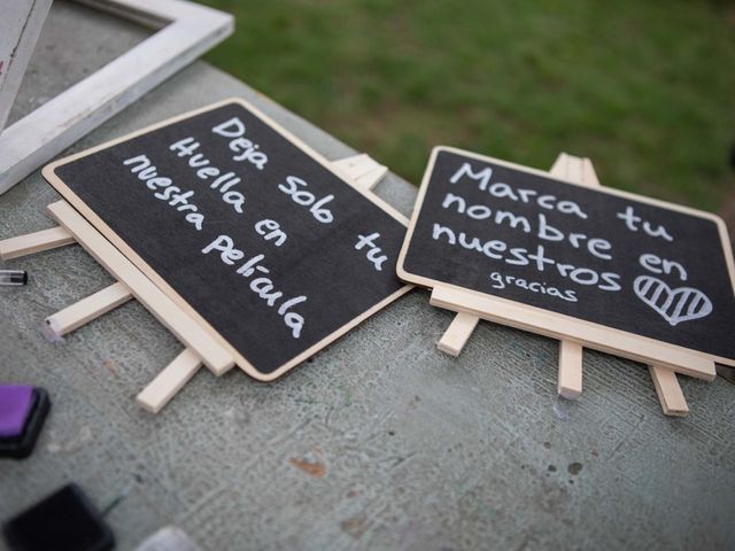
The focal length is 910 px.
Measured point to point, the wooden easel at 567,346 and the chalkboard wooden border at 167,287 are 24.5 centimeters apart.
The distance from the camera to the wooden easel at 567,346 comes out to 55.7 centimeters.
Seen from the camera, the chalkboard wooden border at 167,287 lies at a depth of 54.2 centimeters.
